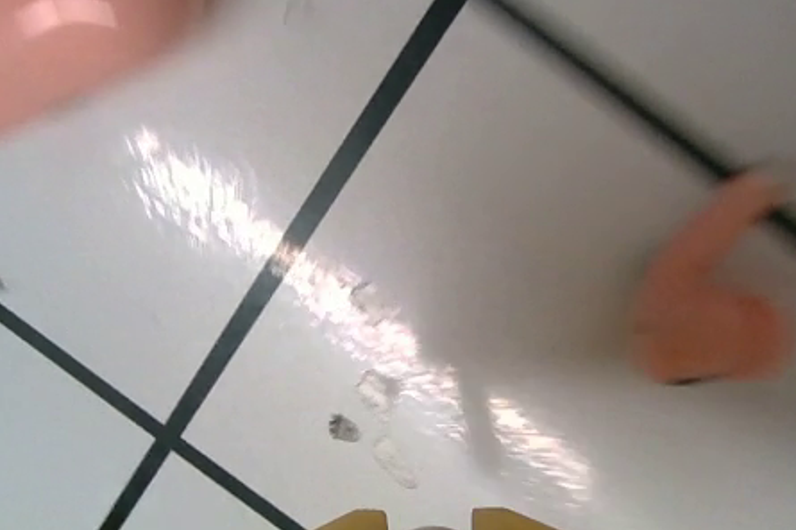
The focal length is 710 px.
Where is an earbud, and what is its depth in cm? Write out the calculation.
Pixel: (698, 332)
Edges: (704, 209), (715, 379)
Span in the image = sqrt((715 - 704)^2 + (379 - 209)^2) = 170 px
Real span: about 2.4 cm
Distance from the camera = focal length * real span / span in the image = 710 * 2.4 / 170 = 10.0 cm
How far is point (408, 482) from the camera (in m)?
0.130
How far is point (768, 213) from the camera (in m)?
0.101
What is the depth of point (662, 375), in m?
0.098
